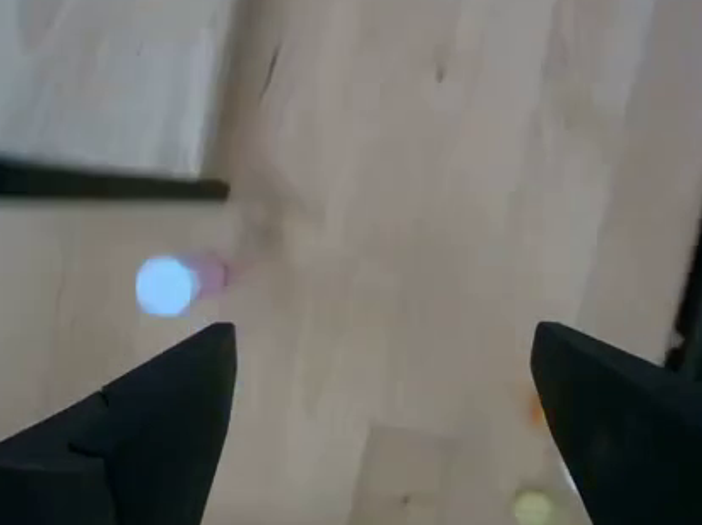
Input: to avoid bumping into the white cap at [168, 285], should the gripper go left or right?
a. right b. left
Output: a
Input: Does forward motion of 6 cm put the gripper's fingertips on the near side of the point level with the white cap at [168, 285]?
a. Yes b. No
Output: a
